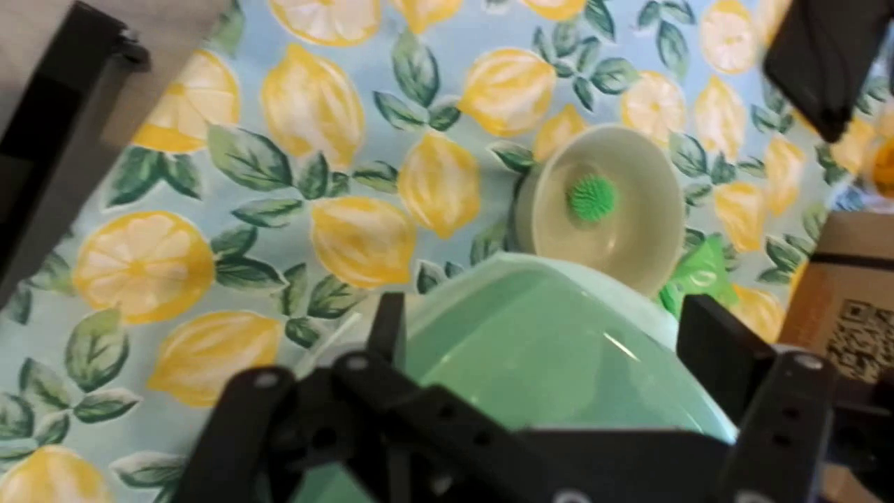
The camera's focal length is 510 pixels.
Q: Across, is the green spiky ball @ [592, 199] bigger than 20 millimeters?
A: yep
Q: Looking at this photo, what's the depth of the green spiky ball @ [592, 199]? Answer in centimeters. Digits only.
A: 43.3
